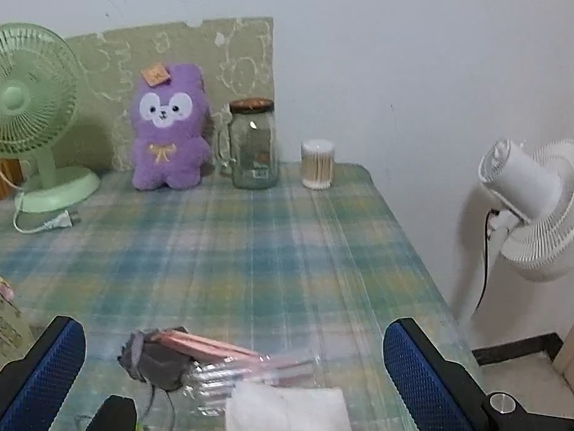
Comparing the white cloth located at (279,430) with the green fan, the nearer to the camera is the white cloth.
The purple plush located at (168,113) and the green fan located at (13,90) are 25.7 cm apart.
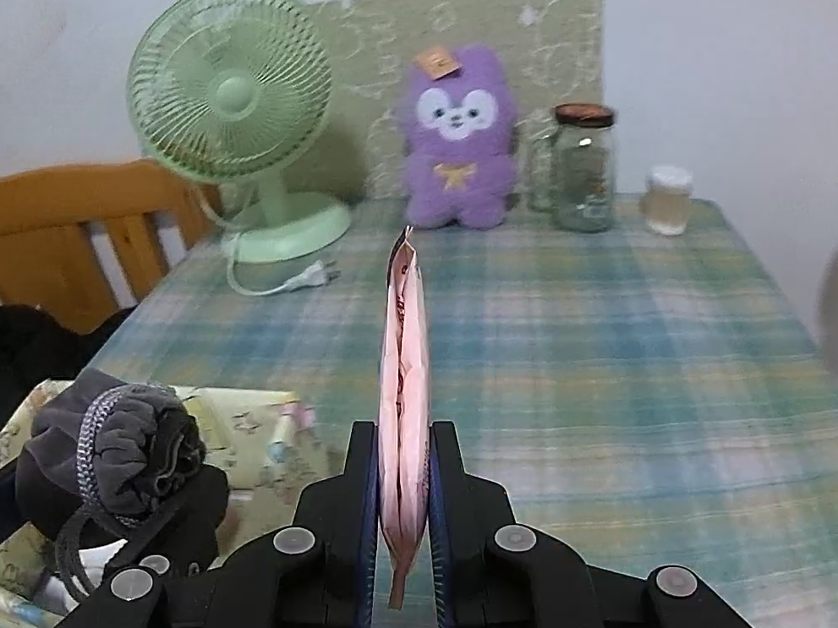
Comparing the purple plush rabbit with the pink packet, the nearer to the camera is the pink packet.
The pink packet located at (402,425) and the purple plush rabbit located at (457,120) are 51.6 cm apart.
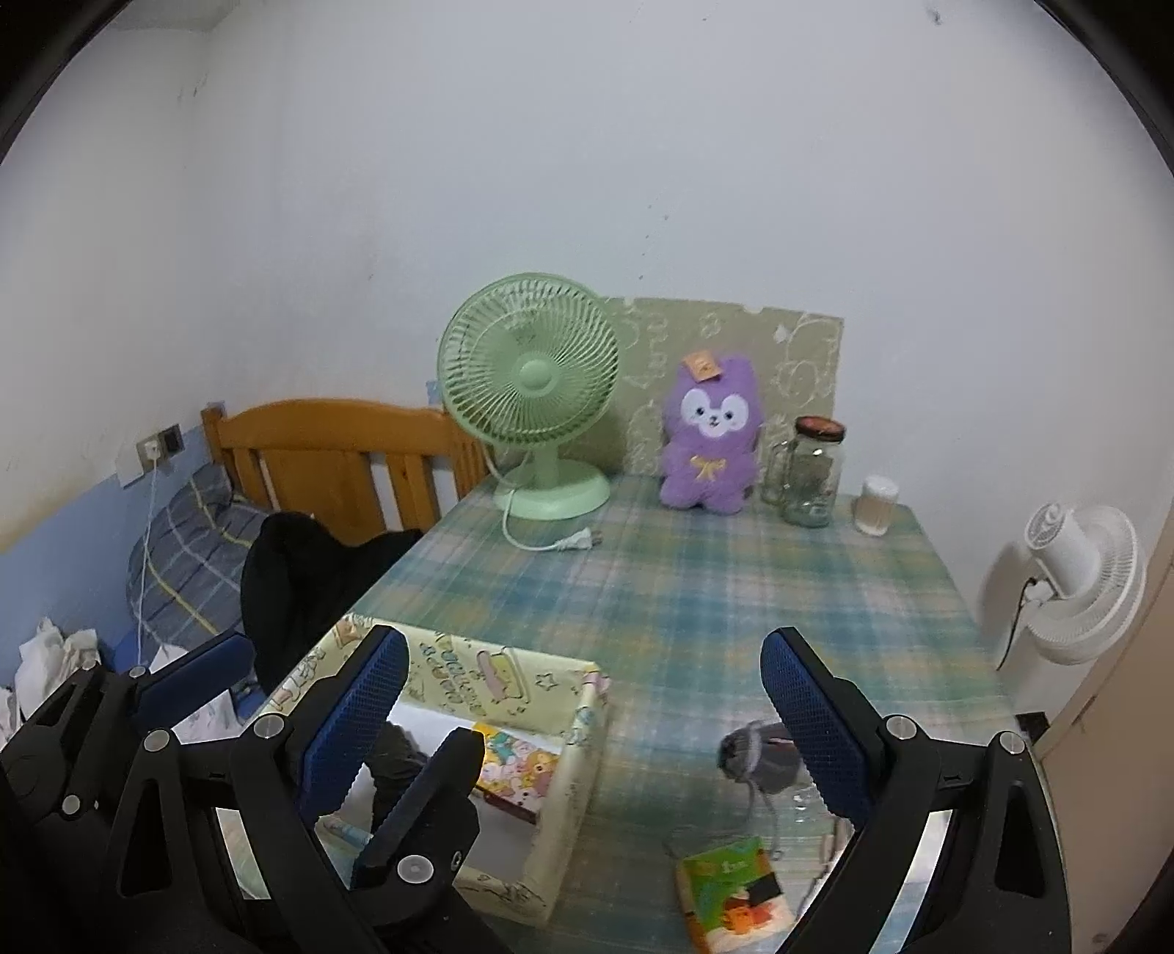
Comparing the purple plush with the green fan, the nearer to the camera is the green fan.
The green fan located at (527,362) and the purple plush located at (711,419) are 25.6 cm apart.
